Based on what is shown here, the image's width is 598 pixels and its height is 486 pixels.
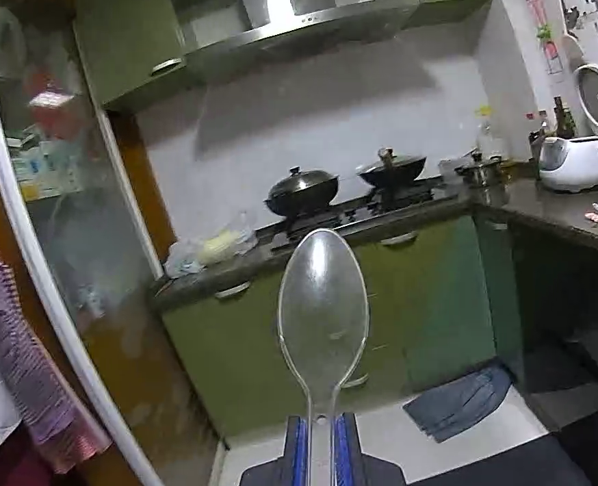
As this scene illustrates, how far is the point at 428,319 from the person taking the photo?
160.4 centimetres

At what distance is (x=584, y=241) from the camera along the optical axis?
79.4 centimetres

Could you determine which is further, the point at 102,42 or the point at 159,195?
the point at 159,195

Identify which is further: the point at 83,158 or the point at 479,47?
the point at 479,47

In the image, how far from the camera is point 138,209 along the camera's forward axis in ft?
5.82

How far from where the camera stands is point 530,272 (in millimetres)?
1155

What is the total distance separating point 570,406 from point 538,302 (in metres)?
0.35

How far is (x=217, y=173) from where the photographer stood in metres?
2.02

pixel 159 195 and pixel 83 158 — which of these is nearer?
pixel 83 158

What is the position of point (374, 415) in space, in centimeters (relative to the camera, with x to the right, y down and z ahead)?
(32.9, 73.6, 169.4)

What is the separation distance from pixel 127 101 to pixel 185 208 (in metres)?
0.61

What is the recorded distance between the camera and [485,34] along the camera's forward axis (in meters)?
1.73

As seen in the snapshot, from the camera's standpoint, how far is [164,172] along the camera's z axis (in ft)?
6.65

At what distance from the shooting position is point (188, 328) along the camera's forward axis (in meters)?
1.60

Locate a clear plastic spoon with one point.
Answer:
[323, 315]

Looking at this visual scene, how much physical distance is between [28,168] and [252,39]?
93.3cm

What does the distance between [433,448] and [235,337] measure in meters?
0.88

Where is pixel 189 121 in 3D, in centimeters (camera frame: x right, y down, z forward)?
(-53.5, -61.5, 198.4)
